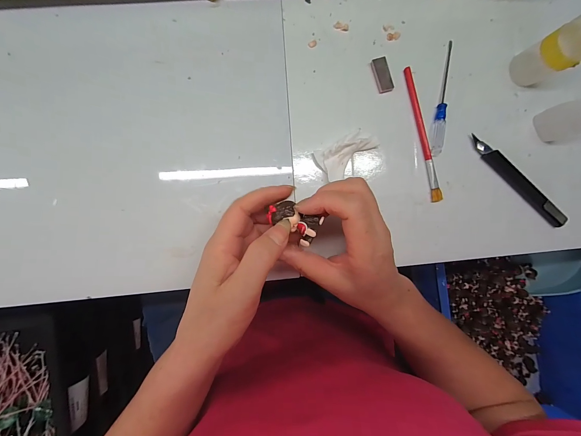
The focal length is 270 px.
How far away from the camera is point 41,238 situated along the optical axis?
371mm

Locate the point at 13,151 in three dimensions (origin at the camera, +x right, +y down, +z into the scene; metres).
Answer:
(-0.327, -0.078, 0.313)

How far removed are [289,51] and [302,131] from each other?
0.266 ft

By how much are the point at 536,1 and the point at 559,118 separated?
14.6 cm

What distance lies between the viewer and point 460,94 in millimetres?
296

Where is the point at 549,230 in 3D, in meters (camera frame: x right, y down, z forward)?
(0.294, 0.014, 0.307)

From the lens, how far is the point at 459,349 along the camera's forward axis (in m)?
0.268

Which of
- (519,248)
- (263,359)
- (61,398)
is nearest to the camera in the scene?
(263,359)

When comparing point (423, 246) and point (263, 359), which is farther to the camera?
point (423, 246)

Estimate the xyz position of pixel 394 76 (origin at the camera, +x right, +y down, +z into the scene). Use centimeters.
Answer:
(10.9, -14.8, 28.3)

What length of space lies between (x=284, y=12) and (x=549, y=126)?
1.025 ft

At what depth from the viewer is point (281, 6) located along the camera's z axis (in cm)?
27.1

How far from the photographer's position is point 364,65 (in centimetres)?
28.1

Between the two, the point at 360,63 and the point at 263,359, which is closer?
the point at 263,359

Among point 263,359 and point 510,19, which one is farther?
point 510,19

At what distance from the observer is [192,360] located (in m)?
0.188

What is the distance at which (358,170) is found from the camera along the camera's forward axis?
283 millimetres

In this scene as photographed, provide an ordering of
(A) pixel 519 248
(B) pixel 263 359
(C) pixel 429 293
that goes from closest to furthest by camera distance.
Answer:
(B) pixel 263 359 → (A) pixel 519 248 → (C) pixel 429 293

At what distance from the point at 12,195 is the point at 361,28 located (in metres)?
0.452

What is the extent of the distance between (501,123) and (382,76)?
0.151 m

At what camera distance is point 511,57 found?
11.97 inches

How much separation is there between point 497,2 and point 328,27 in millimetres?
200

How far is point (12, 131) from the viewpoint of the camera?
30.5 cm
